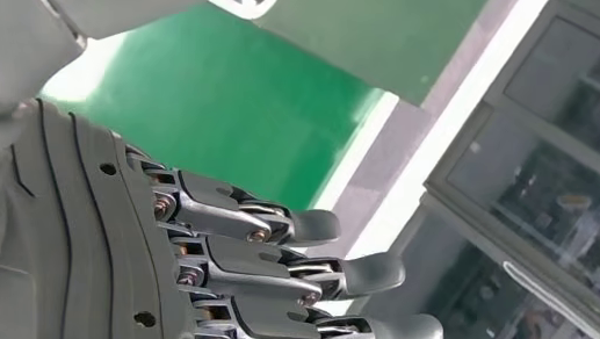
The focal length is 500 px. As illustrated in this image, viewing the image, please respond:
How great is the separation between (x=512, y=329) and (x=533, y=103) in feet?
3.916

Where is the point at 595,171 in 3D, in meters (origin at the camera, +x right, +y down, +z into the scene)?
(1.476, 0.012, 2.310)

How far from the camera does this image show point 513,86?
8.400 feet

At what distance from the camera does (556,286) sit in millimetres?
2337

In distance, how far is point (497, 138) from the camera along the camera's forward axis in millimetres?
2600

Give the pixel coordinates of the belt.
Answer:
[217,98]

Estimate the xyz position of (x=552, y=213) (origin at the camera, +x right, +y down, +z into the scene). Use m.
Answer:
(1.299, 0.227, 2.420)

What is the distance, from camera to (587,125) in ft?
7.706

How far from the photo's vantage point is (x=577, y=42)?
7.833ft

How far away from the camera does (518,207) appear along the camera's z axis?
2.524 metres

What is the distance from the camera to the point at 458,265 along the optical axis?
8.797 ft

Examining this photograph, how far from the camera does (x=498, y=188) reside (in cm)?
258.8
